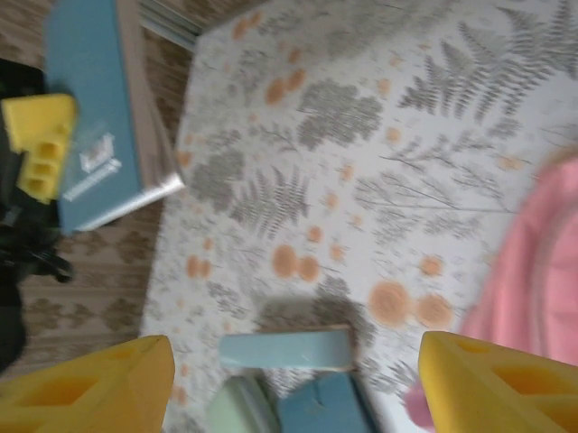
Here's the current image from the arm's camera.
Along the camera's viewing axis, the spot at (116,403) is 6.7 centimeters out.
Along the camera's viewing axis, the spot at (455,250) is 29.2 centimeters out.
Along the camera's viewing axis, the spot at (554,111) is 25.6 centimeters out.
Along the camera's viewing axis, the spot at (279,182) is 46.0 centimeters out.
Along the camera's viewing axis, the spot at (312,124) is 43.3 centimeters out.
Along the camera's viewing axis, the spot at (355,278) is 35.6 centimeters out.
